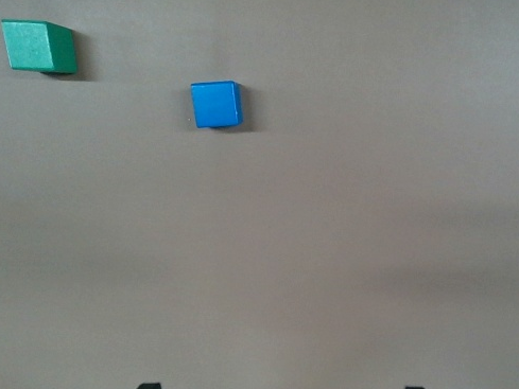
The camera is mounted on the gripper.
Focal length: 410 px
The z-distance from the camera to the blue block @ (217, 101) is 47.7 centimeters.
Measured across, the blue block @ (217, 101) comes to 5.4 centimeters.
